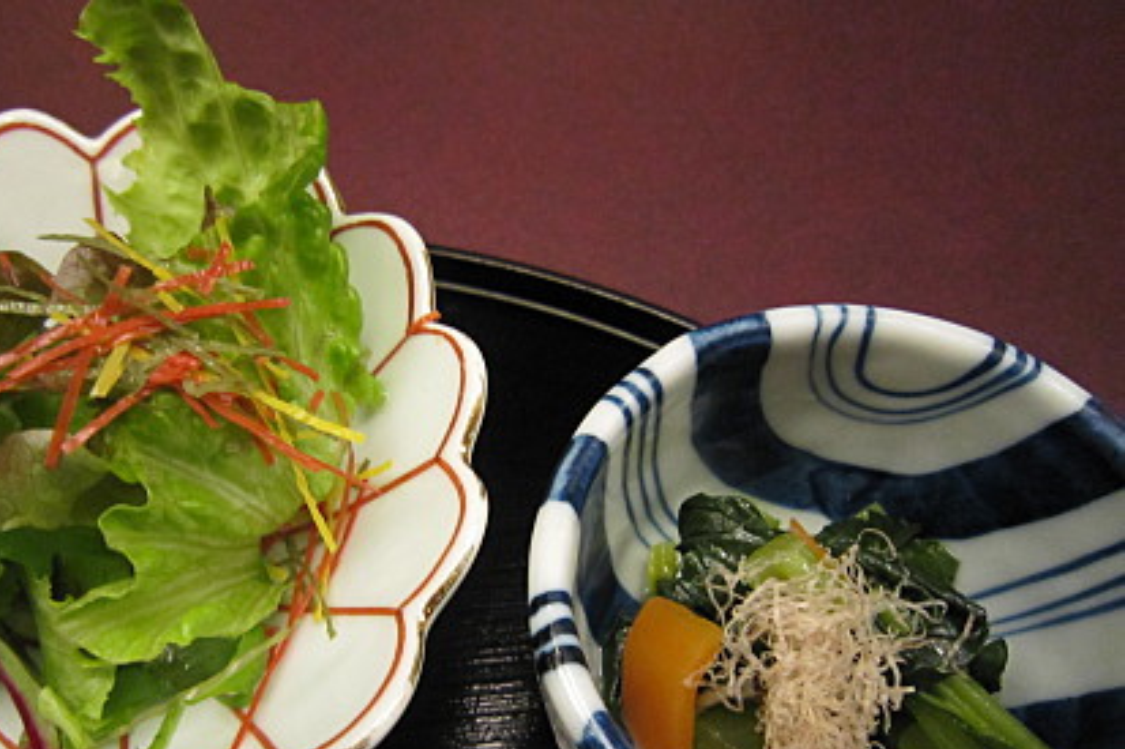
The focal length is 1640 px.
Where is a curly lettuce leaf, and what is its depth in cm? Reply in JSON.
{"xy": [183, 537], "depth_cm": 25.0}
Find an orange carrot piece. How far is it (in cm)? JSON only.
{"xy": [666, 682], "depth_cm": 23.5}
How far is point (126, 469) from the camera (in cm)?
24.7
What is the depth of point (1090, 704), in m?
0.247
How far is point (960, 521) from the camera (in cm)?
26.6
